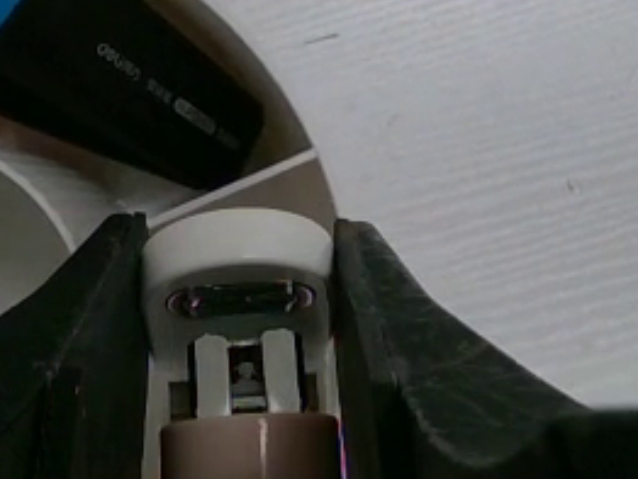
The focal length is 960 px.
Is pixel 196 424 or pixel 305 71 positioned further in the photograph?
pixel 305 71

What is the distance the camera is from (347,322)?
0.110m

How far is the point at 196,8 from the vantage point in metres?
0.173

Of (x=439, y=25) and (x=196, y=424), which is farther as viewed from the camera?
(x=439, y=25)

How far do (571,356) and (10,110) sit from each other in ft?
0.561

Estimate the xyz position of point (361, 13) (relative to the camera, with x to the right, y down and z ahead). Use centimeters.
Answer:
(1.2, -6.4, 26.4)

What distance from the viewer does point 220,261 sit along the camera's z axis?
12.2 cm

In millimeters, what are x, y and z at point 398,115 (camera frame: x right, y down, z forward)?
(22, -35, 266)

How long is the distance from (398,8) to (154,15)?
106 mm

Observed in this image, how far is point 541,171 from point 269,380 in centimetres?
16.9

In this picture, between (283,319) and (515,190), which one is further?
(515,190)

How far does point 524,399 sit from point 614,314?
20.4 cm

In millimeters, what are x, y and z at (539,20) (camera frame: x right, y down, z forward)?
(63, -63, 269)

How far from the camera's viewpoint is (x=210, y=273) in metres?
0.123

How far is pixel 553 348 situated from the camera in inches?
10.75

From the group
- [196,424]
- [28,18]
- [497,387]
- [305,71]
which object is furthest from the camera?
[305,71]

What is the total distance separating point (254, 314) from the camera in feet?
0.411

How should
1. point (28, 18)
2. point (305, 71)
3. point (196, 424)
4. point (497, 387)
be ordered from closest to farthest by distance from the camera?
1. point (497, 387)
2. point (196, 424)
3. point (28, 18)
4. point (305, 71)

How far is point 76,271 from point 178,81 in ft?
0.245

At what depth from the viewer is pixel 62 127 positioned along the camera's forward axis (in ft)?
0.586

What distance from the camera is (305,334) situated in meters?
0.128

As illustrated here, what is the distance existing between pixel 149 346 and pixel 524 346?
0.588 feet

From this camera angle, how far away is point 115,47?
0.172 m
